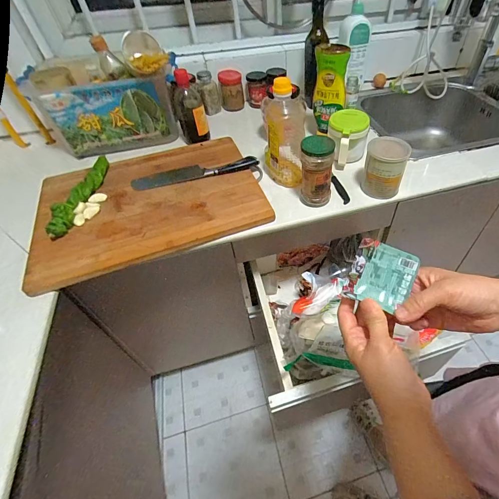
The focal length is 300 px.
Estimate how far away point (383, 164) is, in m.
0.609
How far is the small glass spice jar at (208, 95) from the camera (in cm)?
92.2
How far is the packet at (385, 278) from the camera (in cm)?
33.2
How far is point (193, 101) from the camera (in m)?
0.754
